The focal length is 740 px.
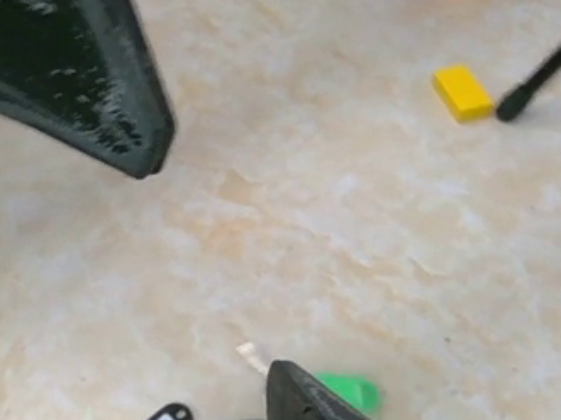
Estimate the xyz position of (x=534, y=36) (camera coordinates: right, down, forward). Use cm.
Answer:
(20.1, -13.9, 65.3)

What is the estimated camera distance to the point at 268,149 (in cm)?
57.9

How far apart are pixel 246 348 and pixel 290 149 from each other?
0.178m

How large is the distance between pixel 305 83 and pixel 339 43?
0.059 m

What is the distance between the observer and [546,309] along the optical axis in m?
0.478

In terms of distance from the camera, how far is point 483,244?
0.512 meters

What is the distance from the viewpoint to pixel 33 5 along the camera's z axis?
13.8 centimetres

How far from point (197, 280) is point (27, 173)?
0.181 metres

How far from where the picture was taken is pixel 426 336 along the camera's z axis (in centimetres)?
46.7

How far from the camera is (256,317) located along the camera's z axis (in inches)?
18.77

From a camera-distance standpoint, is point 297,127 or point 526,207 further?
point 297,127

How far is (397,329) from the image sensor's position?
1.544ft

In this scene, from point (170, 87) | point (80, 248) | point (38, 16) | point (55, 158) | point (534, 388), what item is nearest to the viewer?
point (38, 16)

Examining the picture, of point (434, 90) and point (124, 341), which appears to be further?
point (434, 90)

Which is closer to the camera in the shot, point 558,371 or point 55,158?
point 558,371

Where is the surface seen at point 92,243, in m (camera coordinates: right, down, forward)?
(-0.137, 0.024, 0.521)

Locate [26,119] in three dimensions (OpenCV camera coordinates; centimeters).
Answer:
(-5.2, -1.9, 14.5)

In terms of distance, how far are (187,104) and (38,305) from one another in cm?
22.0

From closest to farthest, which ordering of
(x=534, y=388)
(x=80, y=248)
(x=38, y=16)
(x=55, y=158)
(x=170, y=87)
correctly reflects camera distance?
(x=38, y=16) < (x=534, y=388) < (x=80, y=248) < (x=55, y=158) < (x=170, y=87)

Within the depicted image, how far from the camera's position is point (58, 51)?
140 mm

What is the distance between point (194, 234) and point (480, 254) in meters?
0.191

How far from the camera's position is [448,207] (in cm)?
53.5

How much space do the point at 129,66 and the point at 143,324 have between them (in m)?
0.357
